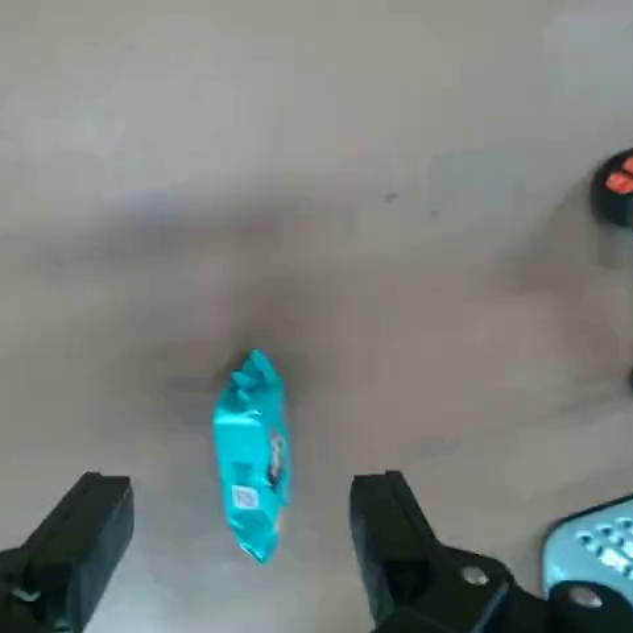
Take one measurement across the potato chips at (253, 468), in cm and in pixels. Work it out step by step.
Real span ≈ 13.0 cm
Edge pixels: (244, 358), (262, 562)
Apparent span = sqrt((262 - 244)^2 + (562 - 358)^2) = 205 px
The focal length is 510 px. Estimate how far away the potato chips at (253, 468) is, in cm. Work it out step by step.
Depth = focal length * real span / apparent span = 510 * 13.0 / 205 = 32.3 cm
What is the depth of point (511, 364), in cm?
38.2
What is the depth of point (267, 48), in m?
0.294
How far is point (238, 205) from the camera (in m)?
0.314
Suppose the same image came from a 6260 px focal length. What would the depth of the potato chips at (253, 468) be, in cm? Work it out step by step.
Depth = focal length * real span / apparent span = 6260 * 13.0 / 205 = 397.0 cm
